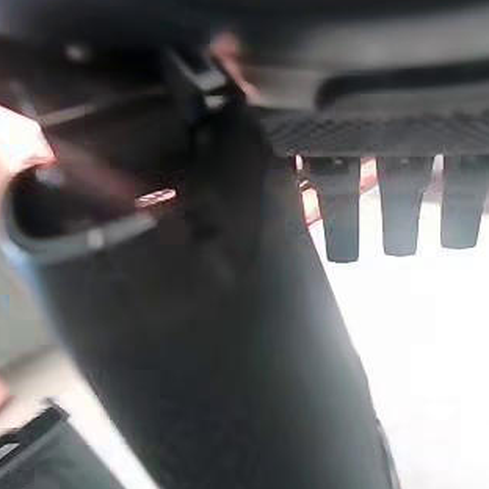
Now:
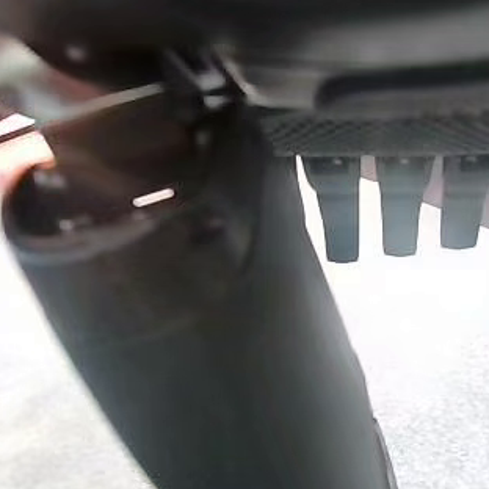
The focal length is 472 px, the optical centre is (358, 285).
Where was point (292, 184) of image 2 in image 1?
on the gripper
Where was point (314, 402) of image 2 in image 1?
on the gripper
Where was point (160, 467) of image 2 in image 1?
on the gripper
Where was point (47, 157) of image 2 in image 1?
on the gripper
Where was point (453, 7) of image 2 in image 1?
on the gripper
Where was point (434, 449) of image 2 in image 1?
out of view
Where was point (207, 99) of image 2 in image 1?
on the gripper
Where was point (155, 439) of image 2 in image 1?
on the gripper
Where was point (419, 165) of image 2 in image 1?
on the gripper
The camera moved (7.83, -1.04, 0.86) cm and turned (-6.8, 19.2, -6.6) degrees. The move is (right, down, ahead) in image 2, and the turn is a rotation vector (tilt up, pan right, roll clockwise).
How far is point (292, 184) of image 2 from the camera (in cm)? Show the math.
In image 1: it moves with the camera, so can't triangulate
Estimated depth ~ 6.6 cm
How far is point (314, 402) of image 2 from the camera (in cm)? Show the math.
In image 1: it moves with the camera, so can't triangulate
Estimated depth ~ 7.0 cm
